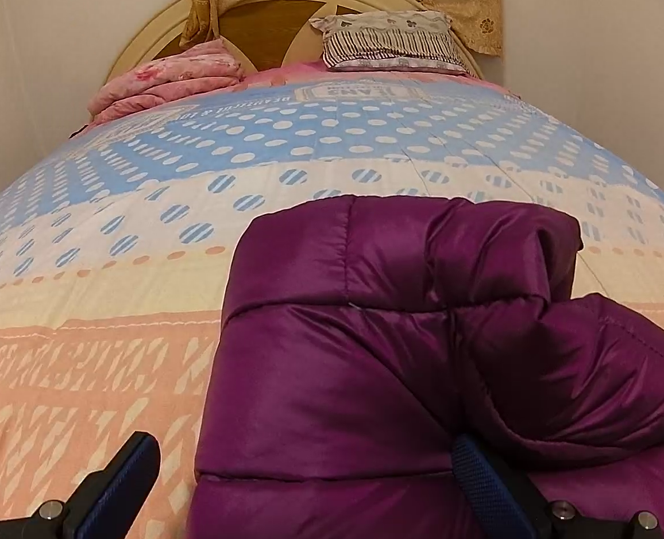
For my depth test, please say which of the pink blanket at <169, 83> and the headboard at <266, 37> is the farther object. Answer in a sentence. Seen from the camera, of the pink blanket at <169, 83> and the headboard at <266, 37> the further one is the headboard.
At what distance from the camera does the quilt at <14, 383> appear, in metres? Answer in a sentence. The quilt at <14, 383> sits 0.15 m from the camera.
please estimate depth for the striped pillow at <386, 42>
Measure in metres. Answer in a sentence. The striped pillow at <386, 42> has a depth from the camera of 1.16 m.
